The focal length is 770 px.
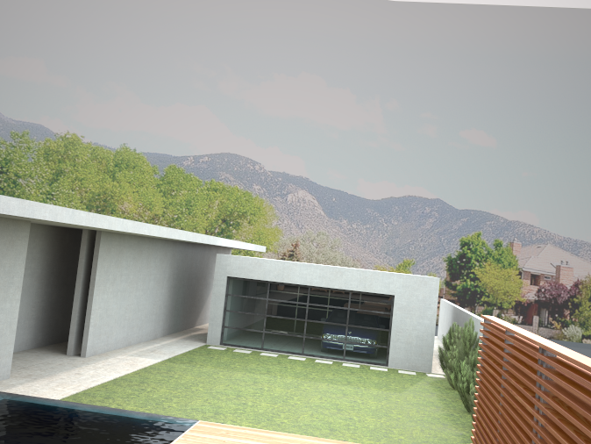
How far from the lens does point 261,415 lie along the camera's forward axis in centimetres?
1384

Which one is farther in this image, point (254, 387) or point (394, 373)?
point (394, 373)

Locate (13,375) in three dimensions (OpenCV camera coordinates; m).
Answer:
(-5.41, 2.94, 14.84)

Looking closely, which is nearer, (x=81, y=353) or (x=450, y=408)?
(x=450, y=408)

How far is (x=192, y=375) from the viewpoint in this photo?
17.4 m

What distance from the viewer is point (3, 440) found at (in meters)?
7.98

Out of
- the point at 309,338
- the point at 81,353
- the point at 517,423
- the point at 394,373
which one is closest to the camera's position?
the point at 517,423

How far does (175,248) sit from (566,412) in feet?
67.9

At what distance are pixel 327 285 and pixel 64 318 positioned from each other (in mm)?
7780

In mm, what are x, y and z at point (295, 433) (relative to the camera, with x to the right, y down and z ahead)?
(1, 3410, 12723)

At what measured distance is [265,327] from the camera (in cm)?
2386

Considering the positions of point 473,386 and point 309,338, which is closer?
point 473,386

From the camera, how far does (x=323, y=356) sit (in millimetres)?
23579

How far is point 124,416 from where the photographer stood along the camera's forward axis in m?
9.73

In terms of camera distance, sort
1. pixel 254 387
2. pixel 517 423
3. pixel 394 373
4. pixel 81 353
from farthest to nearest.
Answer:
1. pixel 394 373
2. pixel 81 353
3. pixel 254 387
4. pixel 517 423

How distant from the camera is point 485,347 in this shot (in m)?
9.02

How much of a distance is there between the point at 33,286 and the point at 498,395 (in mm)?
13358

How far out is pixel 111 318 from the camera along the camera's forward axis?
773 inches

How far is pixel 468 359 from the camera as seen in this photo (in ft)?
60.1

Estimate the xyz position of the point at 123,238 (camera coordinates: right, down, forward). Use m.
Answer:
(-4.44, 0.42, 19.83)

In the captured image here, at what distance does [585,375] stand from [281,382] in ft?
44.8

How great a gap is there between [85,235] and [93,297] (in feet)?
4.87

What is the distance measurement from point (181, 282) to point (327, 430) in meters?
13.7
